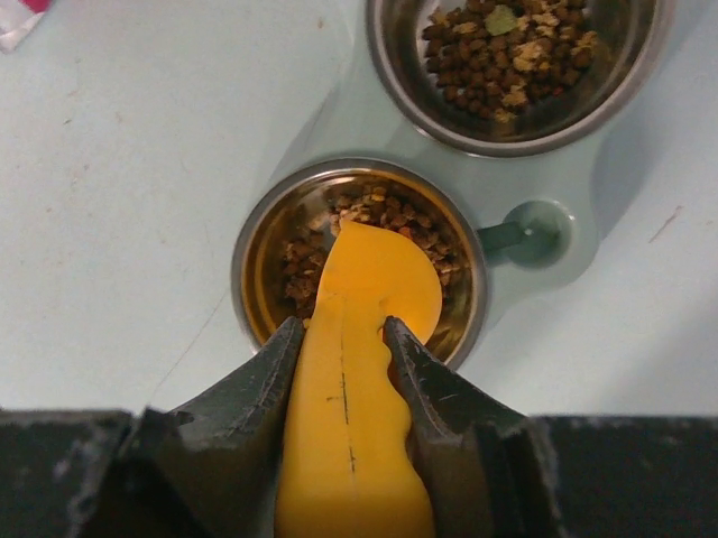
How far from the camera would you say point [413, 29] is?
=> 251 mm
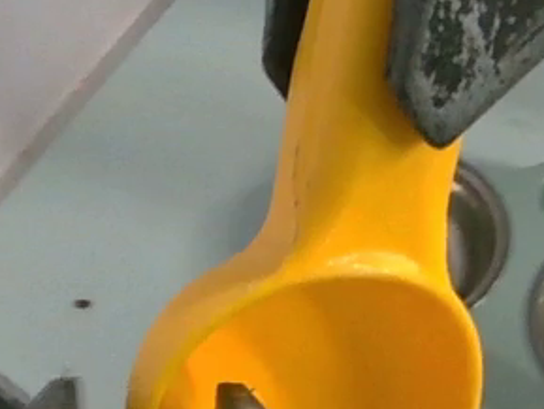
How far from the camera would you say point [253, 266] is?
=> 121 mm
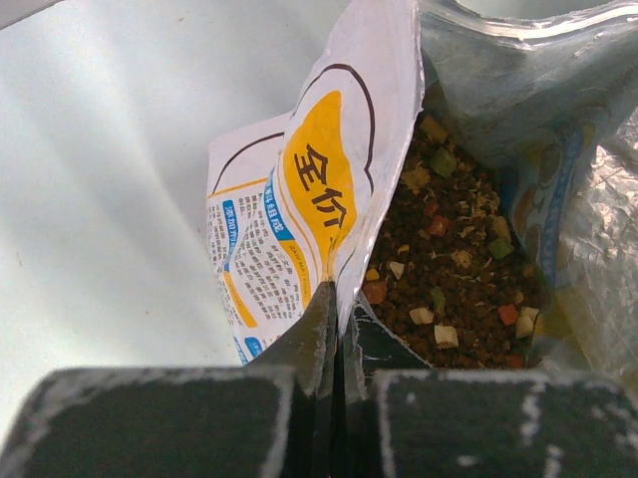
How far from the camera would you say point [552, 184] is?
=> 217 mm
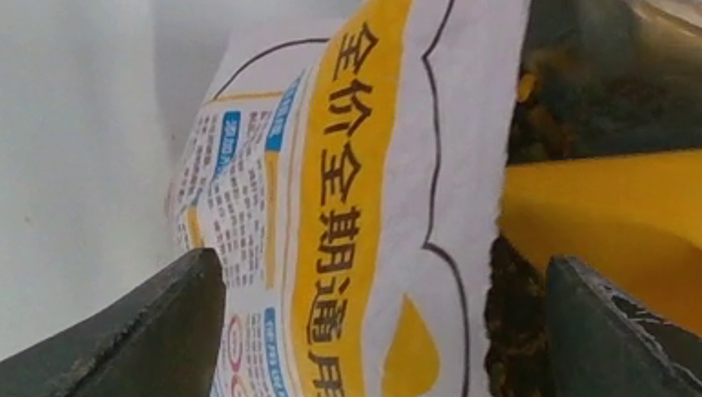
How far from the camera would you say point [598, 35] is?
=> 195 mm
